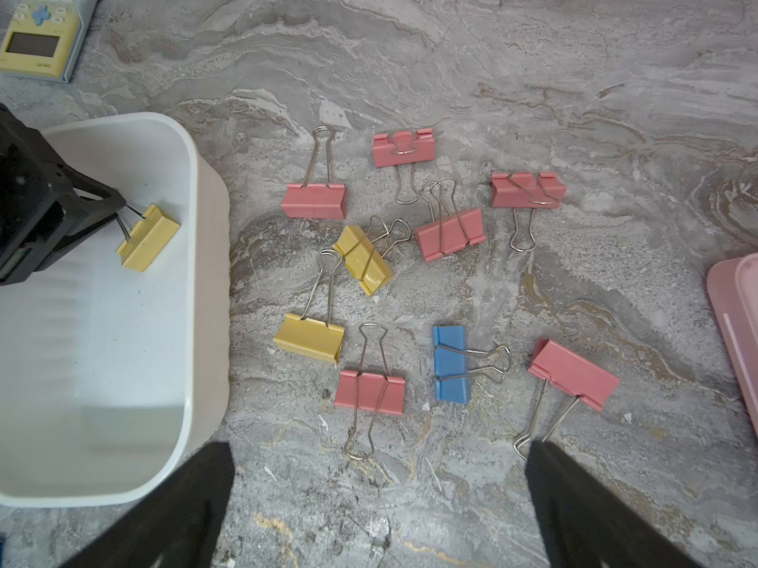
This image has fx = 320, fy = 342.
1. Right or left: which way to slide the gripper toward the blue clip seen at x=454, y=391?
Right
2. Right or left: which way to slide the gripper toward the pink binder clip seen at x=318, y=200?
Left
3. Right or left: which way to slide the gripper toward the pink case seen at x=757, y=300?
Right
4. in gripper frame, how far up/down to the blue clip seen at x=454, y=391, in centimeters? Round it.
9 centimetres down
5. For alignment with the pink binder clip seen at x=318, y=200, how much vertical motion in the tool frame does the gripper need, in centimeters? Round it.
2 centimetres up
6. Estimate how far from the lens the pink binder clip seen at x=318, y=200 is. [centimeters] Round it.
27 centimetres
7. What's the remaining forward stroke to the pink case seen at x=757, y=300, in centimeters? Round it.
12 centimetres
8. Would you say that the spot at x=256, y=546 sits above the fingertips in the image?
No
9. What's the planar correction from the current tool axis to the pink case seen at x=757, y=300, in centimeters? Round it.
24 centimetres right, 2 centimetres down
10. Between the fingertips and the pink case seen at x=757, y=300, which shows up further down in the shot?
The fingertips
